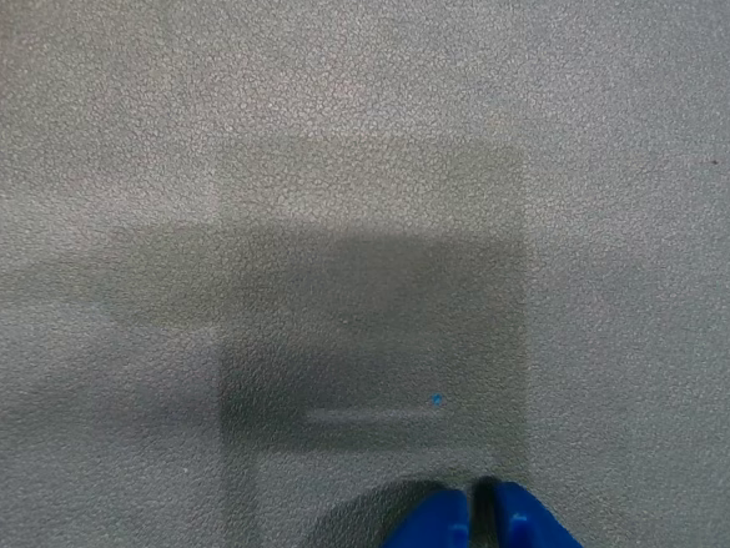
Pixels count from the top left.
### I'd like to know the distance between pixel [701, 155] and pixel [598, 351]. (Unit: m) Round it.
about 0.05 m

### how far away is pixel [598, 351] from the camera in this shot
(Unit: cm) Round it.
about 10 cm

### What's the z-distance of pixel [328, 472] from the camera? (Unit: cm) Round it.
about 10 cm

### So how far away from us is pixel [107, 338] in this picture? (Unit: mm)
about 94 mm

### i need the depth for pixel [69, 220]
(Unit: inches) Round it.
about 4 in

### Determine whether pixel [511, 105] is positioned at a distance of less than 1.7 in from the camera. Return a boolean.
false

